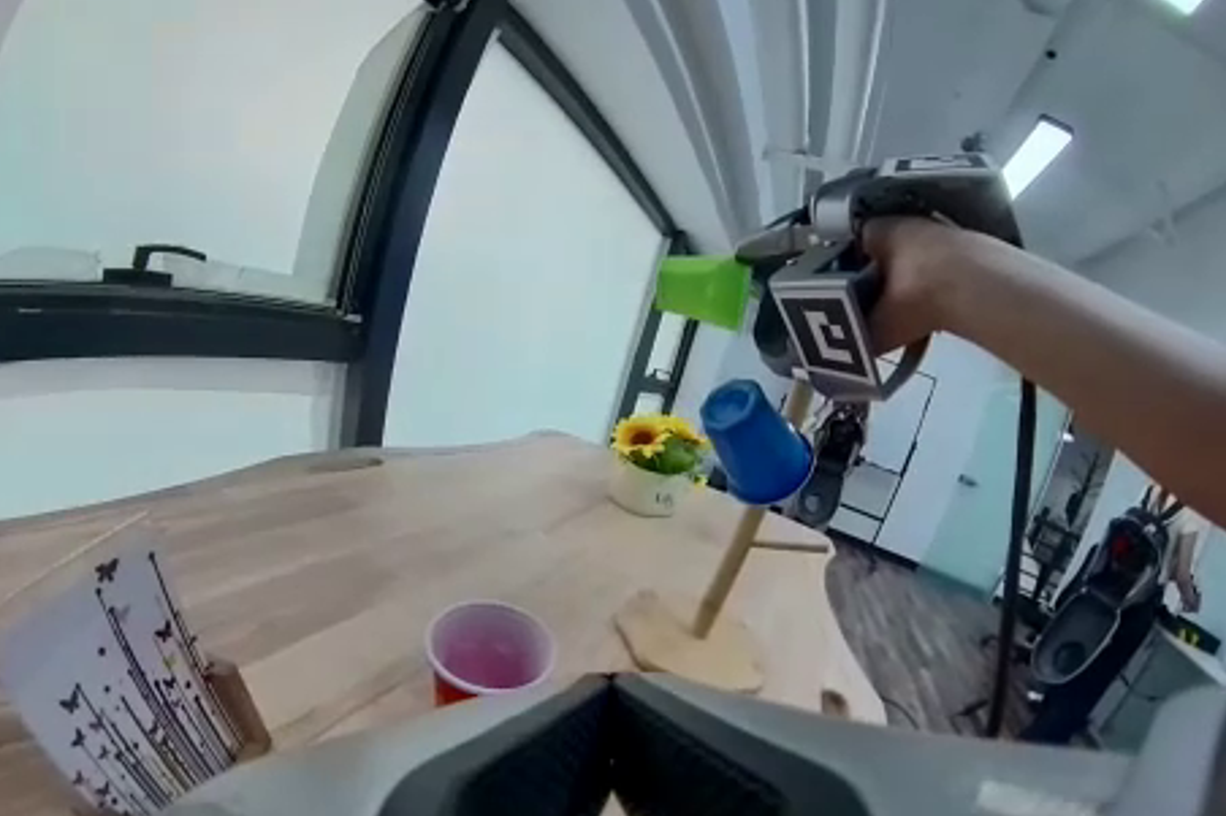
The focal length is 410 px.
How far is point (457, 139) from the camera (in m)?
0.814
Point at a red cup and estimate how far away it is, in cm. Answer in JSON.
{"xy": [486, 646], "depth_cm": 24.6}
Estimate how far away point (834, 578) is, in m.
2.632
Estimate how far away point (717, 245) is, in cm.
209.0
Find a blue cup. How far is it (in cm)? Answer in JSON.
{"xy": [763, 456], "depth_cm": 27.1}
